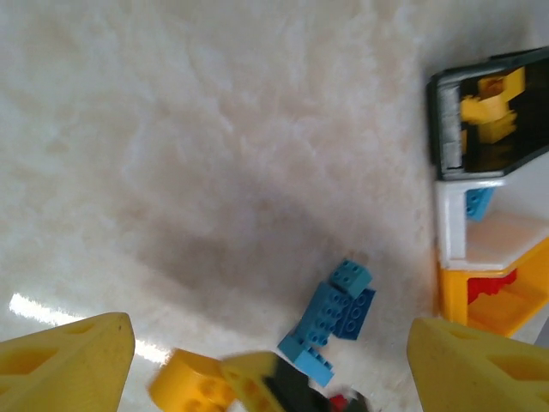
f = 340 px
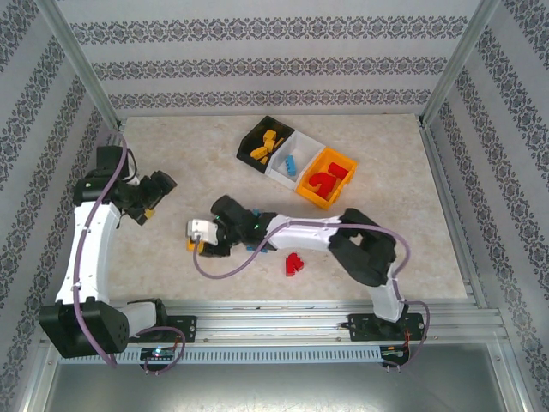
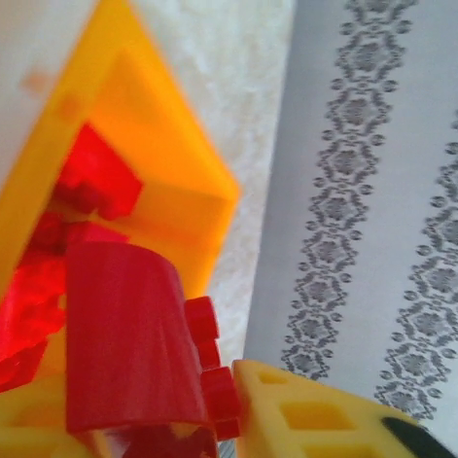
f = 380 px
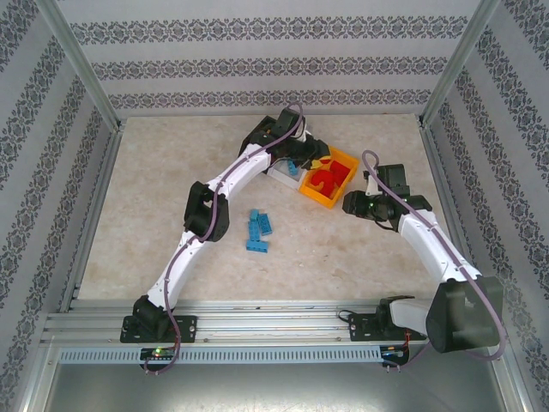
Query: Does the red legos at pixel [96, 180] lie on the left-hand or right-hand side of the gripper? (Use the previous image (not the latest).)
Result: The side of the gripper that the red legos at pixel [96, 180] is on is the left.
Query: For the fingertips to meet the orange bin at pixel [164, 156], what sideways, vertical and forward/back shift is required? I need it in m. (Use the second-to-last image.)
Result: My fingers reach the orange bin at pixel [164, 156] once I move 0.007 m left, 0.032 m up and 0.089 m forward.
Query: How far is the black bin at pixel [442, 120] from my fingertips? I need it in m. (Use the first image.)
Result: The distance from the fingertips to the black bin at pixel [442, 120] is 0.363 m.
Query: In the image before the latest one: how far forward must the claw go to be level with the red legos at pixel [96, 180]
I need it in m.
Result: Moving straight along its axis, the tool tip reaches the level of the red legos at pixel [96, 180] after 0.089 m.
